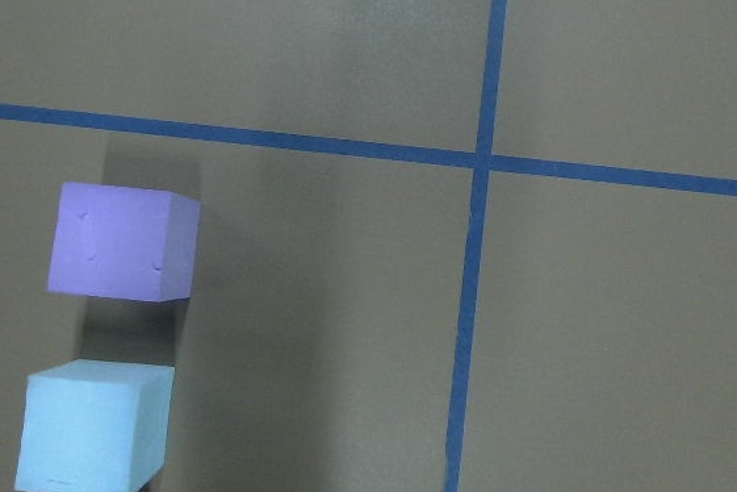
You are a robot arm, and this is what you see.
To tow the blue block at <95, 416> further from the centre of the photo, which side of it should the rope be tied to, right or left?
left
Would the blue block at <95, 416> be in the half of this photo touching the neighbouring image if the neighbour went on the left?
yes
